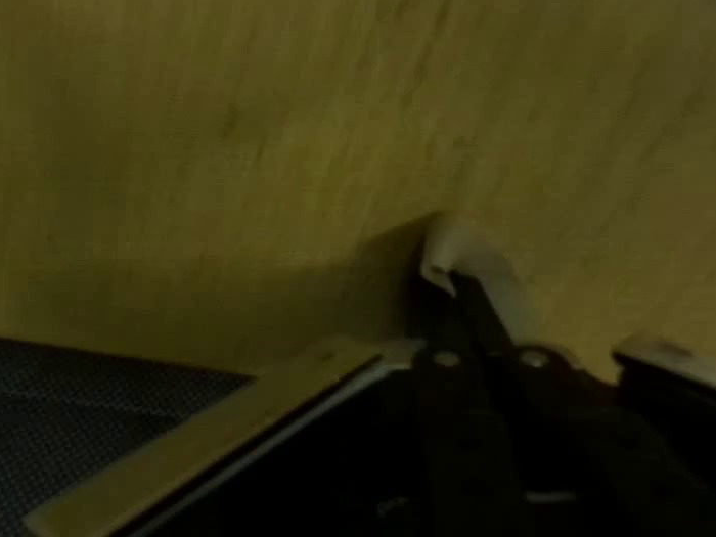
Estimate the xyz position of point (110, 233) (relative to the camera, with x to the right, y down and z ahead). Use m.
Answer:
(-0.053, -0.008, 0.159)

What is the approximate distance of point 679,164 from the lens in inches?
6.07

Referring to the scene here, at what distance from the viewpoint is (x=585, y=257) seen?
0.549 feet

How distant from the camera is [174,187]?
0.153 m

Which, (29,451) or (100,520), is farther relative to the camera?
(29,451)

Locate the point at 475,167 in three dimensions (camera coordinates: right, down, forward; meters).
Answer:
(0.023, -0.021, 0.152)

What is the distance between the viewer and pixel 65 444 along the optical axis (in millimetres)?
194

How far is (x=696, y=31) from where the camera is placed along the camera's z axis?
137 millimetres

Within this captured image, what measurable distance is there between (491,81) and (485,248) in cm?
3.7

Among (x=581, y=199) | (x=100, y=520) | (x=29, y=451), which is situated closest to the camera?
(x=100, y=520)

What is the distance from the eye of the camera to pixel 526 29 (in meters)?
0.135

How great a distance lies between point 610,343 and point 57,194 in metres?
0.131

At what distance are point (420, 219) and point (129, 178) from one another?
61 mm

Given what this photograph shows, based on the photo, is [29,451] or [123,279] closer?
[123,279]

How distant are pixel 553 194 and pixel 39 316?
4.69 inches

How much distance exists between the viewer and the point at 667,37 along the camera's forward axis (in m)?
0.138

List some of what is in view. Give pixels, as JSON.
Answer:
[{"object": "pale curled band", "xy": [450, 243]}]

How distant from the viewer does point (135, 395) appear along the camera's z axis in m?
0.200
